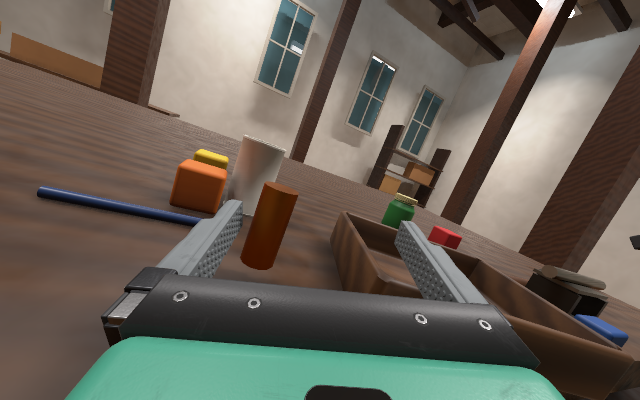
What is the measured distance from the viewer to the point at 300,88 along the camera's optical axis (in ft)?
17.08

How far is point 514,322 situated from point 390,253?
17.6cm

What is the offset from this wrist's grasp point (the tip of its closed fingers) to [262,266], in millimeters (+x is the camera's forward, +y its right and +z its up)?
(2, -43, -32)

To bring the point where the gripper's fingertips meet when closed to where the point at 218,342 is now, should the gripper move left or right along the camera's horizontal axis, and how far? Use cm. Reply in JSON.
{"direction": "left", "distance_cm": 2.7}

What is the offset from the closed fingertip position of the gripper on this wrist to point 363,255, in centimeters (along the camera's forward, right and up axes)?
(3.1, 3.6, -3.1)

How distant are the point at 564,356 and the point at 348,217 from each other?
21.8cm

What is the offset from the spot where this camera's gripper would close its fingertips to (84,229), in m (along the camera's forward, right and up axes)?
(0.005, -0.174, -0.005)

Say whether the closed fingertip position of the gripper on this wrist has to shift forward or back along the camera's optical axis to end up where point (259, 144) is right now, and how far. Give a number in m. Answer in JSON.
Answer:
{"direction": "forward", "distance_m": 0.123}

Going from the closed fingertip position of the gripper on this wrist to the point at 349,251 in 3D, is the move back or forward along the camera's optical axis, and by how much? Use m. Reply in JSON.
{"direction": "forward", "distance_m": 0.068}

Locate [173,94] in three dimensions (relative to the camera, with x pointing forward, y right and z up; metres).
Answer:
(4.496, -2.868, 2.065)

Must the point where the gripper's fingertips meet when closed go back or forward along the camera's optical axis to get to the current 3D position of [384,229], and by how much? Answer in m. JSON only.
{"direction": "forward", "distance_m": 0.169}

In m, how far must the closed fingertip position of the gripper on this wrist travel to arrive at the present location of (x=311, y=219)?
0.24

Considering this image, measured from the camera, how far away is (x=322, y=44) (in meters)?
5.07

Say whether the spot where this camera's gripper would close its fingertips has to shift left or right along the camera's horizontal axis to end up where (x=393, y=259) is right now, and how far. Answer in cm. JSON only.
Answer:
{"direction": "right", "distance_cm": 10.6}

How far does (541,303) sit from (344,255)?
0.23 m

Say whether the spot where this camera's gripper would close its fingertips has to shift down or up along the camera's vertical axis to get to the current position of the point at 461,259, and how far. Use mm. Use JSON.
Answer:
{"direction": "down", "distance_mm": 75}

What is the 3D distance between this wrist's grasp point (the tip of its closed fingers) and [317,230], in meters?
0.20

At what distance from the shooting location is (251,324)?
61 mm

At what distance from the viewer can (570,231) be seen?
1598 millimetres

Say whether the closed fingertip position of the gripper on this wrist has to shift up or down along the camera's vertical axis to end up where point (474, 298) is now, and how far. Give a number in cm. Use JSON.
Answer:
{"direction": "down", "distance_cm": 2.6}
